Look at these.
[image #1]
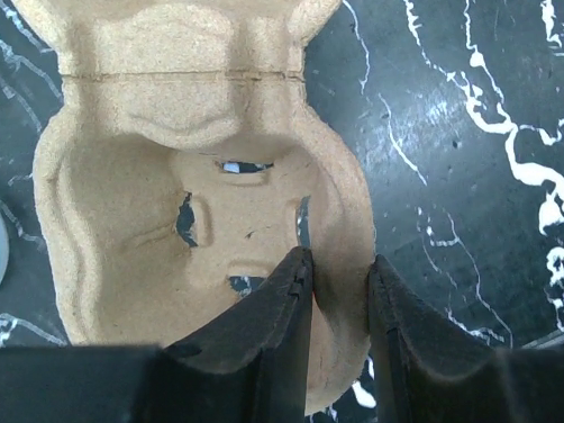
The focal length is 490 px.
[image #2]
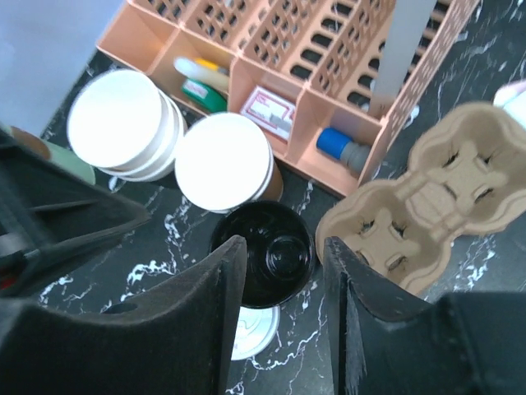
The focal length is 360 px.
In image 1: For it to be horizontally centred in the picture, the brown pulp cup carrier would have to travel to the right.
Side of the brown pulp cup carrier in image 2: right.
